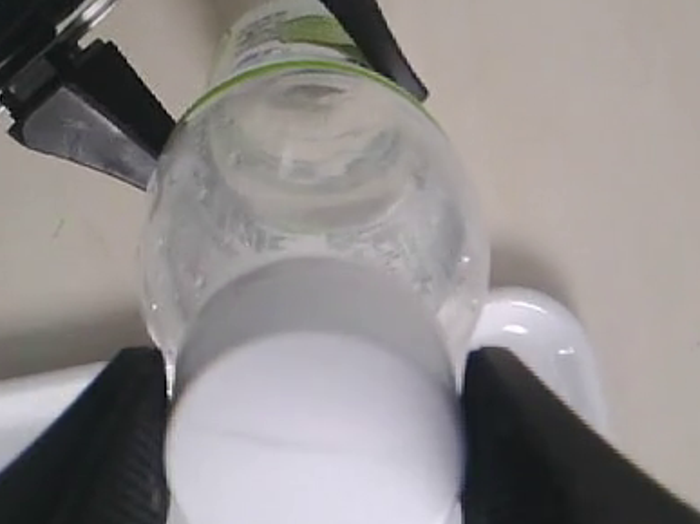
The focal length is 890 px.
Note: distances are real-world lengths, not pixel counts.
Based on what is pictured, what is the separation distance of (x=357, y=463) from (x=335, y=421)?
1.3 cm

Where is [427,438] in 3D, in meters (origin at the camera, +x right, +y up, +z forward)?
(0.009, -0.020, 0.104)

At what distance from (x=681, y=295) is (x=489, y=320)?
79 mm

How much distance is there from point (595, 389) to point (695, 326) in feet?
0.16

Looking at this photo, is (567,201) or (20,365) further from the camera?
(567,201)

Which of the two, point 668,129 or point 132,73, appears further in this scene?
point 668,129

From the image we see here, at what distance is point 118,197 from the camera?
13.12 inches

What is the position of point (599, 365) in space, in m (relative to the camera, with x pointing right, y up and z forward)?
(0.096, -0.040, 0.358)

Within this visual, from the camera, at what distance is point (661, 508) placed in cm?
8.1

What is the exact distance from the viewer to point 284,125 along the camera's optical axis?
167 millimetres

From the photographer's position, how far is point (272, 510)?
0.08 m

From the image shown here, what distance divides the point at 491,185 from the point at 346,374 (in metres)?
0.26

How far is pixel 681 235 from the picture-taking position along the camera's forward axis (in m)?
0.36

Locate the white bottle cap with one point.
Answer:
[315, 441]

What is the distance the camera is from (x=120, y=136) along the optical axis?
0.747 feet

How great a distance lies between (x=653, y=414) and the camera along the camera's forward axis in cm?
36.1

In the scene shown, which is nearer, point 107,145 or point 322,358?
point 322,358

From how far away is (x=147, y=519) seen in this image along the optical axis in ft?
0.35
